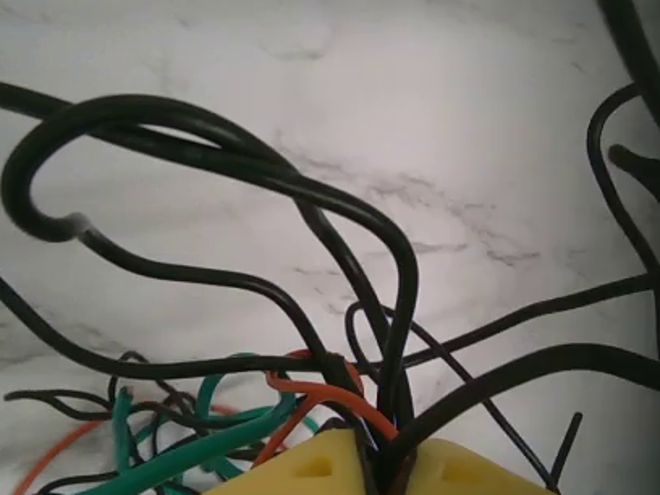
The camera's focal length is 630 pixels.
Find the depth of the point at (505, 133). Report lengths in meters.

0.258

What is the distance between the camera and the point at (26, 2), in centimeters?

17.4

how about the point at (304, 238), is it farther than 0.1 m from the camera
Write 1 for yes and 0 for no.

1

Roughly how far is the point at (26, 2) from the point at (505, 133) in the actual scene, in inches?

6.8

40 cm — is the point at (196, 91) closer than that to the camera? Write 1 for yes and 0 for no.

1

